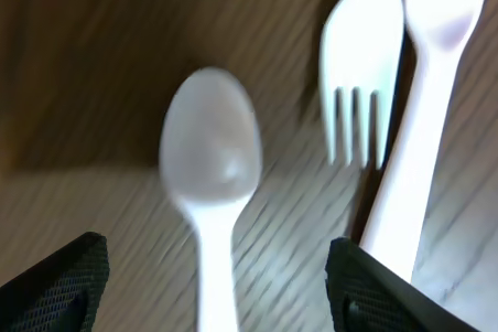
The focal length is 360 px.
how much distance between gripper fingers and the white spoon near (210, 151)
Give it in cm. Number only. 4.3
